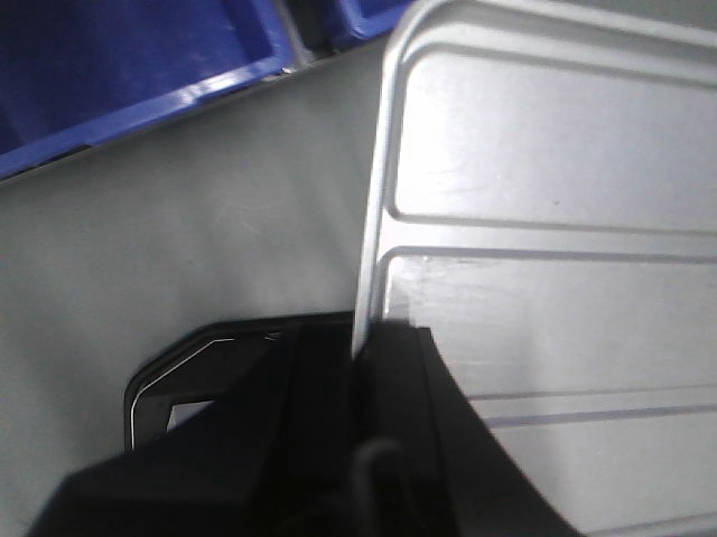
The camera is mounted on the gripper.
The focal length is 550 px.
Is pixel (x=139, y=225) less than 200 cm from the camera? yes
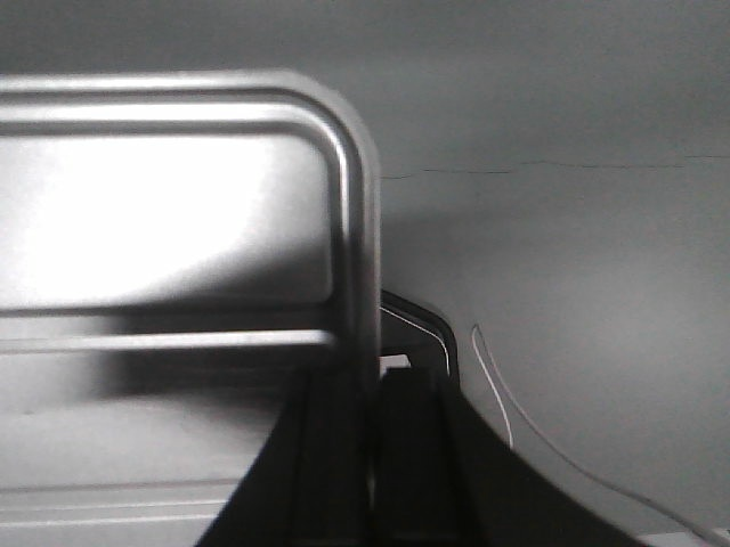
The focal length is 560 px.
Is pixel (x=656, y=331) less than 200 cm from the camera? yes
